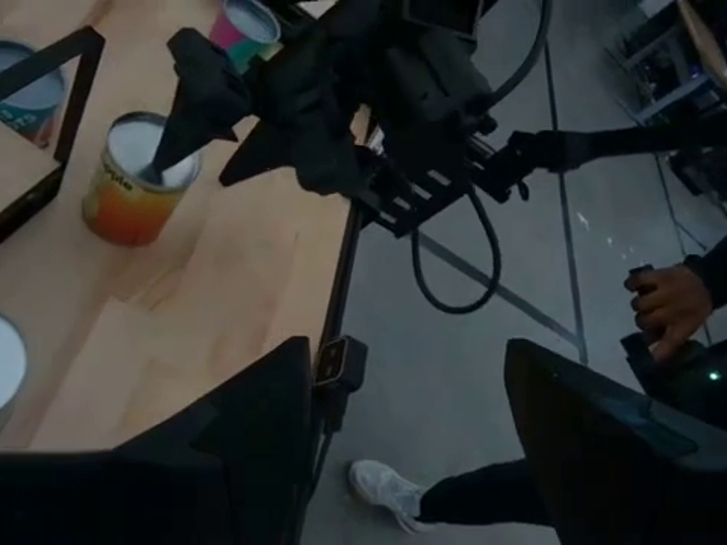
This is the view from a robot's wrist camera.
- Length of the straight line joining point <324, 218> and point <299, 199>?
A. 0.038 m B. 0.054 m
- A.
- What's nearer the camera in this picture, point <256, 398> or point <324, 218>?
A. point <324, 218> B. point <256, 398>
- B.
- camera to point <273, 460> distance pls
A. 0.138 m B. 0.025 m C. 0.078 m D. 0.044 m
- C.
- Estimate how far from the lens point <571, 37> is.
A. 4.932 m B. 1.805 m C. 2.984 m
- A.
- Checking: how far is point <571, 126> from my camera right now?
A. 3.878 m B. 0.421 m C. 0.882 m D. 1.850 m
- A.
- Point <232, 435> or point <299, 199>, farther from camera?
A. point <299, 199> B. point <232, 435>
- A.
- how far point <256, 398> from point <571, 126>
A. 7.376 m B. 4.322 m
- B.
